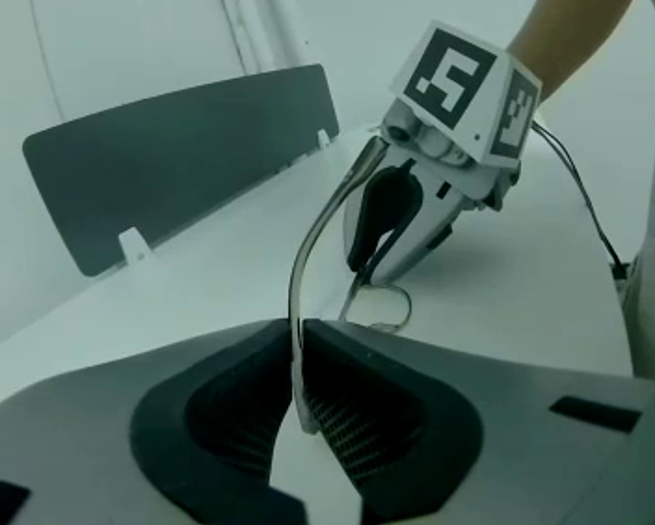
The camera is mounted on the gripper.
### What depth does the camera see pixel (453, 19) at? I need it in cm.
67.5 cm

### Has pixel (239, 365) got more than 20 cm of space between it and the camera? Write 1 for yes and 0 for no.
0

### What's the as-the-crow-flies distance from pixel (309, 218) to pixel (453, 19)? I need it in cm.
88.2 cm

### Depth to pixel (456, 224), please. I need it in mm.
312 mm

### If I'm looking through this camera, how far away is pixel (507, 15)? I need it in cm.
60.7 cm

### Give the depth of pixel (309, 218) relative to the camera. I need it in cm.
42.5 cm

